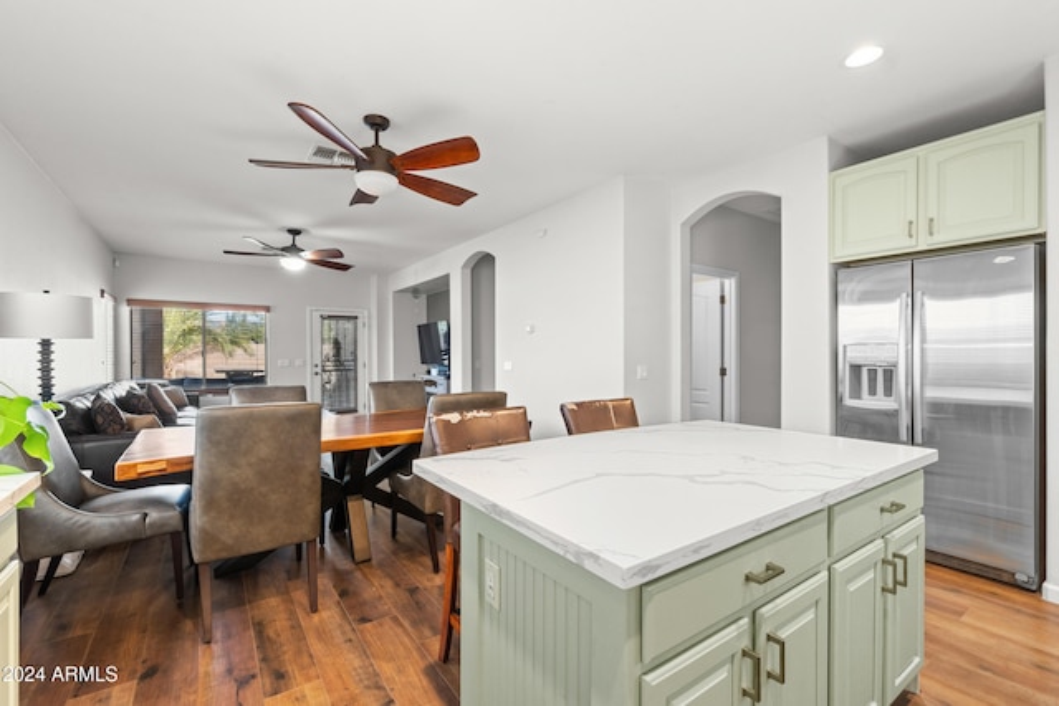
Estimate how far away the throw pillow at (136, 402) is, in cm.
453.5
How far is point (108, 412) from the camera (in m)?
3.354
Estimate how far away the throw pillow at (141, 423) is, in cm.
397.1
